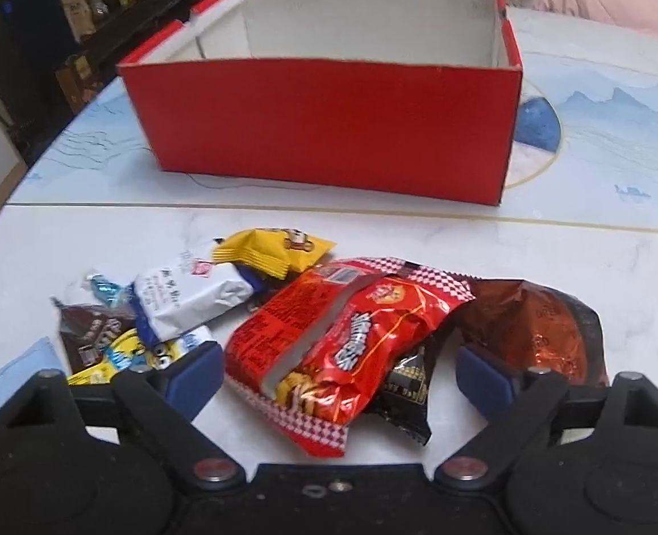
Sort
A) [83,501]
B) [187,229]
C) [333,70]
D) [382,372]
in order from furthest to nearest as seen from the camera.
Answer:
[187,229], [333,70], [382,372], [83,501]

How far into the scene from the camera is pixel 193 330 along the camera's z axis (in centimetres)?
23.5

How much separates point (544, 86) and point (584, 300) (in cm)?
26.9

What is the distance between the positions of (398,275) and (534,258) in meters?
0.113

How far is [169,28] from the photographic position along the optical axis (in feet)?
1.003

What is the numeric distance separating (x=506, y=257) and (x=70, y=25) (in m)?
2.670

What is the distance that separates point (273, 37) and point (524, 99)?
0.282 metres

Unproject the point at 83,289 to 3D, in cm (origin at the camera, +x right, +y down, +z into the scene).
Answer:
(-18.5, 1.8, 28.0)

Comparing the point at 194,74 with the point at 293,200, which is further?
the point at 293,200

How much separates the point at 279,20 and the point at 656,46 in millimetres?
583

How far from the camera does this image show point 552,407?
7.3 centimetres

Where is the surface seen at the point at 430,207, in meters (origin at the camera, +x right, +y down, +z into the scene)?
(0.071, -0.041, 0.288)

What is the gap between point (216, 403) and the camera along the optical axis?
21.9 centimetres

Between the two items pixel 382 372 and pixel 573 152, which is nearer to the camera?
pixel 382 372

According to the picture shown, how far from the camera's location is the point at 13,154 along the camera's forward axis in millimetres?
1688

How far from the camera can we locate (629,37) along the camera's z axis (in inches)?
18.28

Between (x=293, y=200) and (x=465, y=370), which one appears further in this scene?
(x=293, y=200)

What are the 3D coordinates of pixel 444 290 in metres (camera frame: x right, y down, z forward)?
(0.052, 0.011, 0.186)

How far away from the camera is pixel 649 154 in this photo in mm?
301

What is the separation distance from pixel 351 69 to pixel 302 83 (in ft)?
0.113

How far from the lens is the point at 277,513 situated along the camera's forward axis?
5.0cm

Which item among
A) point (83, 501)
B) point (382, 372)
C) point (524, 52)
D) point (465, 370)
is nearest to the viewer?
point (83, 501)

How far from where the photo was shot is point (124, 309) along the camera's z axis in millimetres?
245
